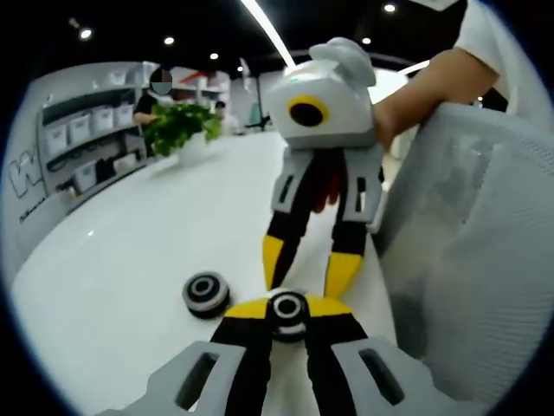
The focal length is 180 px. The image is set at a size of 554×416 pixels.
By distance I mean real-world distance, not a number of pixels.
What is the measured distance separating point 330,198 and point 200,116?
0.652 meters

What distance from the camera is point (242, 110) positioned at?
4.429m

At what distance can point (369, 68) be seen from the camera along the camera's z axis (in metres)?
0.086

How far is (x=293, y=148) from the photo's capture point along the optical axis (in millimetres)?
158

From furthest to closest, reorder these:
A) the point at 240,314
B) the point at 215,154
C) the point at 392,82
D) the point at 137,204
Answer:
the point at 392,82, the point at 215,154, the point at 137,204, the point at 240,314

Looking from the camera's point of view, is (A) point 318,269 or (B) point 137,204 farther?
(B) point 137,204

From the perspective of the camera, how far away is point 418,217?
0.524 ft

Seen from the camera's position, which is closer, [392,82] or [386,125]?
[386,125]

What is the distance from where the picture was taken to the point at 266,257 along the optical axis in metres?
0.148

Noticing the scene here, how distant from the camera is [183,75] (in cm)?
259.0

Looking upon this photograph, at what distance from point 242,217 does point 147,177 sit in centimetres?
68.4

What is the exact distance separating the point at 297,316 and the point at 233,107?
17.894 feet

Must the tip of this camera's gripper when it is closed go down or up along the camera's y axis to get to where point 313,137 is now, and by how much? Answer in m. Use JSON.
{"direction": "up", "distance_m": 0.115}

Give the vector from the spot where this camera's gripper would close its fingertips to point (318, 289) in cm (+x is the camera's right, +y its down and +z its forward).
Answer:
(2.8, 1.0, 3.5)

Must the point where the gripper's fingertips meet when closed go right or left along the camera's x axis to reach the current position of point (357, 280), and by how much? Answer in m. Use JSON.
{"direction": "right", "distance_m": 0.066}

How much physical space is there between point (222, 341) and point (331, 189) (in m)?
0.156

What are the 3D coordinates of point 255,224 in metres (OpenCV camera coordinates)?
(-0.038, 0.017, 0.252)

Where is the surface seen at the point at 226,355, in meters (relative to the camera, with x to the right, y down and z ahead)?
(-0.020, 0.051, 0.049)

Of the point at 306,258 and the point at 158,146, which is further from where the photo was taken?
the point at 158,146

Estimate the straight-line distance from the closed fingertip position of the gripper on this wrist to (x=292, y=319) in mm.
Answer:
15

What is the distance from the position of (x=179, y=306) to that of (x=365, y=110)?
0.219 meters

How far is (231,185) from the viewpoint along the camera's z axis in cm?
40.5

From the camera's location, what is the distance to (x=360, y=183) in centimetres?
12.6

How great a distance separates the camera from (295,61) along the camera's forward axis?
12.630 ft

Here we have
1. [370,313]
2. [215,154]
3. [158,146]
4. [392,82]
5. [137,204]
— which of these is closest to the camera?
[370,313]

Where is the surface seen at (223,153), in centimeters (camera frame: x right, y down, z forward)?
(-27.9, -27.7, 80.5)

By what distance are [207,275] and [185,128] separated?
2.175ft
